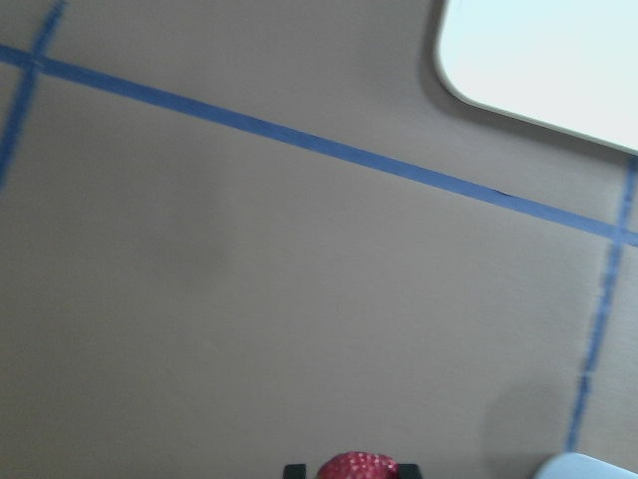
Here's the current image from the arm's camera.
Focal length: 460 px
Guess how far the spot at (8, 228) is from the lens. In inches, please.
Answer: 10.0 inches
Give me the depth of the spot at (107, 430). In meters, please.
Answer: 0.260 meters
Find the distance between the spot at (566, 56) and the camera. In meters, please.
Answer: 0.320 meters
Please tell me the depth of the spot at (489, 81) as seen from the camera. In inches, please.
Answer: 12.1 inches
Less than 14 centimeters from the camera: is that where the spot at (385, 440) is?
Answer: no
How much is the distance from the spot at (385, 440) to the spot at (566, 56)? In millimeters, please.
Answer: 285 millimeters
